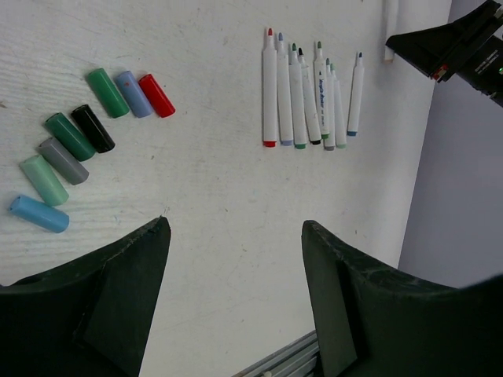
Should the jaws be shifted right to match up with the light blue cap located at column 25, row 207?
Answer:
Nope
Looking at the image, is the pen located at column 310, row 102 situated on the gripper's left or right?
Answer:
Right
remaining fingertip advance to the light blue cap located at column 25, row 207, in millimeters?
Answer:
21 mm
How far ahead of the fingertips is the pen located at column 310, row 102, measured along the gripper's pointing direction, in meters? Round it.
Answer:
0.22 m
